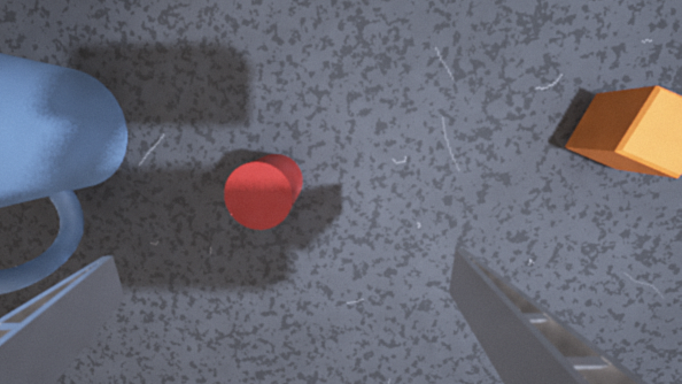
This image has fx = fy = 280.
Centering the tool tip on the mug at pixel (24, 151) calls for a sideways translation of 10.7 centimetres left.
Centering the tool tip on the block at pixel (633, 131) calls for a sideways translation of 14.4 centimetres right.
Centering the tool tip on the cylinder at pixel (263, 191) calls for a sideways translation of 1.4 centimetres left.
